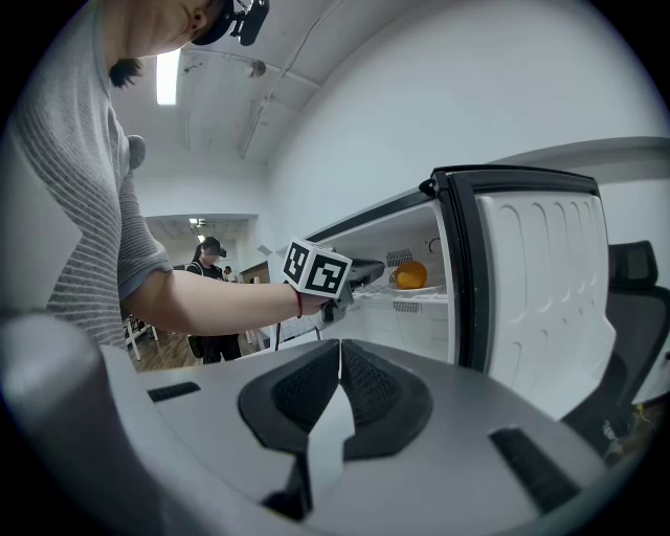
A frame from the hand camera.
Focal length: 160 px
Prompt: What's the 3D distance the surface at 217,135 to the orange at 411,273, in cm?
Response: 326 cm

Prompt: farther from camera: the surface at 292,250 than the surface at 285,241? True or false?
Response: False

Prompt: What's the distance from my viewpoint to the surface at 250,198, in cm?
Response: 235 cm

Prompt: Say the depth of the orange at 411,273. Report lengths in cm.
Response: 32 cm

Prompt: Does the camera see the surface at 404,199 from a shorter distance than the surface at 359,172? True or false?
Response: True

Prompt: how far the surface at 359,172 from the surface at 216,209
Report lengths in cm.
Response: 223 cm

